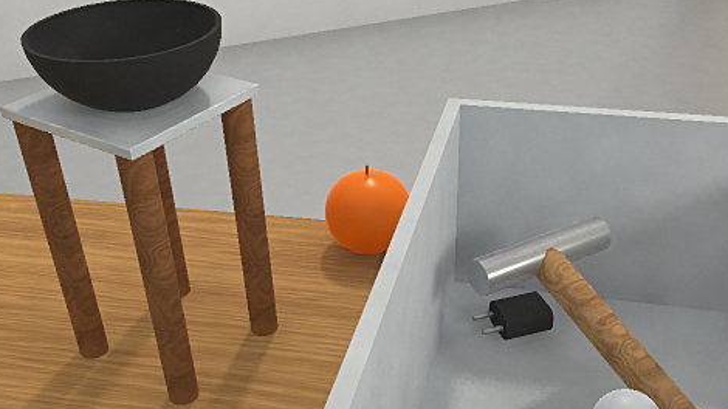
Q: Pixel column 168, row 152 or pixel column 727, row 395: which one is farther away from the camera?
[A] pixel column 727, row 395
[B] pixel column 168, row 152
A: [B]
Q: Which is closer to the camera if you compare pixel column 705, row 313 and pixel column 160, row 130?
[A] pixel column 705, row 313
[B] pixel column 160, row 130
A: [B]
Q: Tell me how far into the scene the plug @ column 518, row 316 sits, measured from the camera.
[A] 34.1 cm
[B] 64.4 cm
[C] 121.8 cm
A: [B]
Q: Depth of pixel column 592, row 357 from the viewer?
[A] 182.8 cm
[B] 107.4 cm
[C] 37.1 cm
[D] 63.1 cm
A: [D]
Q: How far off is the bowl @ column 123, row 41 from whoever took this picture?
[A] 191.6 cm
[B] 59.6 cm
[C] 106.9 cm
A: [B]
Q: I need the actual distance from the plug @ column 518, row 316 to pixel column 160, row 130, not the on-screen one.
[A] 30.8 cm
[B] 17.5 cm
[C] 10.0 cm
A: [A]
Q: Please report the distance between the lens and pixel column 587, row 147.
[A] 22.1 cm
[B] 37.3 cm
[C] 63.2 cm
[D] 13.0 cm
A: [C]
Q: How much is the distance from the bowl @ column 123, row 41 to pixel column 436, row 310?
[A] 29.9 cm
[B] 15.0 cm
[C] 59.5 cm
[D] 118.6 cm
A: [A]
